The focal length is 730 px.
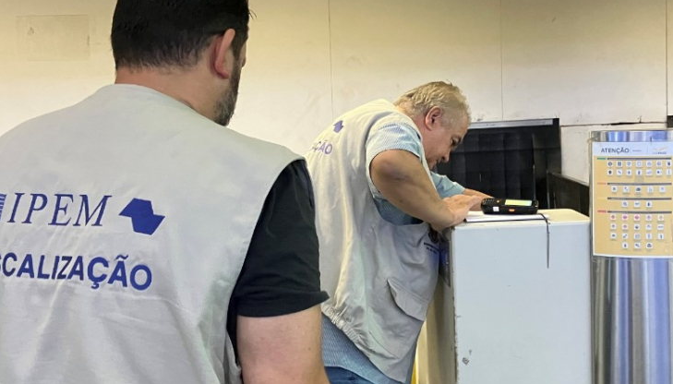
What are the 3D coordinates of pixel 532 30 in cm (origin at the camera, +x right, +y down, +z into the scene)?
(149, -123, 543)

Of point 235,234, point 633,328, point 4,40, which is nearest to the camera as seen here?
point 235,234

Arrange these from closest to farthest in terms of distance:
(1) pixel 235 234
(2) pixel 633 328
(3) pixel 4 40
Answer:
(1) pixel 235 234 → (2) pixel 633 328 → (3) pixel 4 40

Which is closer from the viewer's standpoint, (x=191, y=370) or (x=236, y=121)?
(x=191, y=370)

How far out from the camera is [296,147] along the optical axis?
5.51m

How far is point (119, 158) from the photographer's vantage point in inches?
35.1

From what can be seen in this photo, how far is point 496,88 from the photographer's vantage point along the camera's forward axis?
5.46 metres

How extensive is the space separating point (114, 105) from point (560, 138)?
499cm

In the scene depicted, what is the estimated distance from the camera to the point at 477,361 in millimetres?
1828

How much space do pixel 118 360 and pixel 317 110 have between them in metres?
4.65

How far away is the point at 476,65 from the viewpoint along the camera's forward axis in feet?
17.9

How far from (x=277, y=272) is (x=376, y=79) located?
468 centimetres

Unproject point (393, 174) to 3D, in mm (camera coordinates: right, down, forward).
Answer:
(137, -41, 1739)

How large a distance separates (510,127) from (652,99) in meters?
1.15

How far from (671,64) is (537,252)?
14.4 feet

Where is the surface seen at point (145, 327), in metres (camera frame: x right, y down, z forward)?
(-0.22, 0.15, 0.87)

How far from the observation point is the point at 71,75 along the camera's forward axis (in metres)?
5.41

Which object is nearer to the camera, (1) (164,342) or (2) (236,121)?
(1) (164,342)

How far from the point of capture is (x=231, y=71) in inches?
39.4

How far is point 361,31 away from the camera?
17.7ft

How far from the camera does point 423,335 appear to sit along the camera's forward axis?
2452 mm

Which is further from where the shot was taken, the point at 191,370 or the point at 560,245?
the point at 560,245

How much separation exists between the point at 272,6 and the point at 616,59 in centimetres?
265
